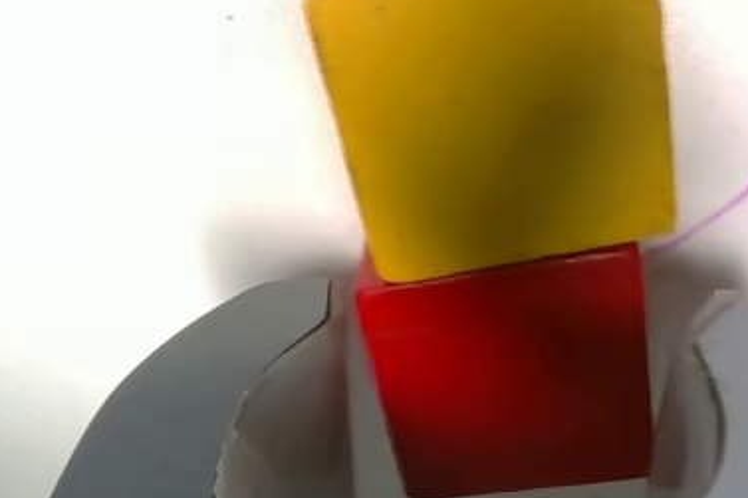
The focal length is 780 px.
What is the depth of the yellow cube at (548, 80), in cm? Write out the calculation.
Real span ≈ 4.0 cm
Edge pixels: (339, 131), (663, 53)
Span in pixels = √((663 − 339)² + (131 − 53)²) = 333 px
Depth = focal length × real span ÷ span in pixels = 780 × 4.0 ÷ 333 = 9.4 cm
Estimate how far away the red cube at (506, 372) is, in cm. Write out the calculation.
Real span ≈ 4.0 cm
Edge pixels: (377, 381), (648, 364)
Span in pixels = √((648 − 377)² + (381 − 364)²) = 272 px
Depth = focal length × real span ÷ span in pixels = 780 × 4.0 ÷ 272 = 11.5 cm
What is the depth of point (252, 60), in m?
0.136
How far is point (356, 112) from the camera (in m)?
0.100
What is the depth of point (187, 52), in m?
0.136
